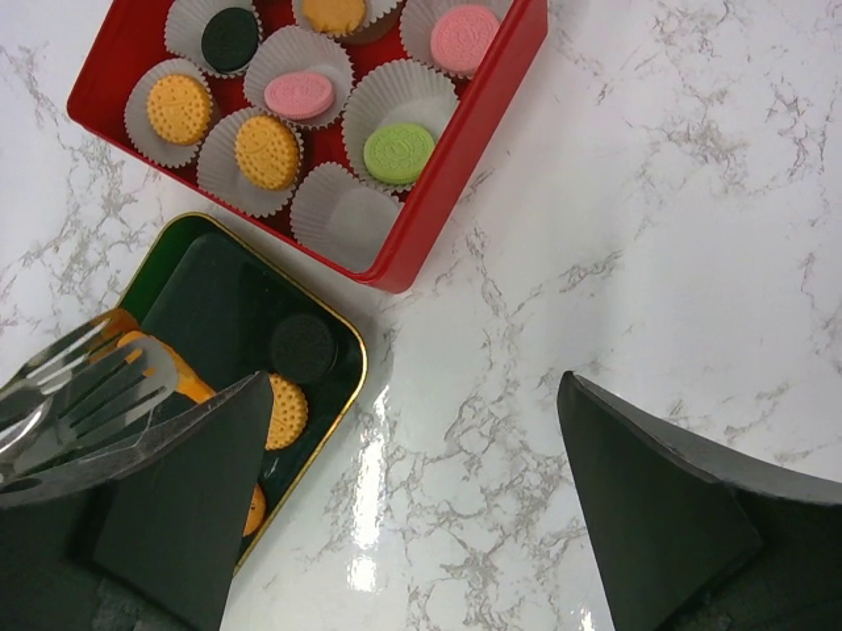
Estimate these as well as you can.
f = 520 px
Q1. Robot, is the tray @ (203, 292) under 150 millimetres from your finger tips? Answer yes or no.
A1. no

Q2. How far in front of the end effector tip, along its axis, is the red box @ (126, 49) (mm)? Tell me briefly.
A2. The red box @ (126, 49): 281 millimetres.

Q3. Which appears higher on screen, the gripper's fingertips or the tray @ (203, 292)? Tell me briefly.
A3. In the image, the tray @ (203, 292) appears higher than the gripper's fingertips.

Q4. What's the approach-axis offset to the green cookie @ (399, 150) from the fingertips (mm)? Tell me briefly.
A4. 199 millimetres from the fingertips.

